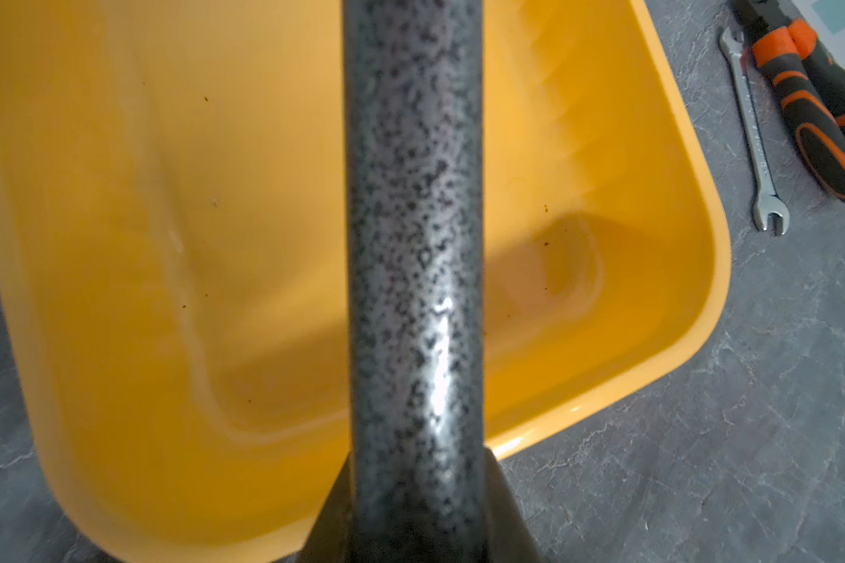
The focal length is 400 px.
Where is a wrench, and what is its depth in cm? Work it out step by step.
Pixel: (752, 122)
Opposite edges: (722, 29), (775, 234)
Apparent span = √((775 − 722)² + (234 − 29)²) = 212 px
True span ≈ 13.6 cm
Depth = focal length × true span / apparent span = 400 × 13.6 / 212 = 25.7 cm
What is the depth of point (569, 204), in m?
0.236
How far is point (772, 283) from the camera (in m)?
0.254
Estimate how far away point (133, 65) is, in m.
0.200
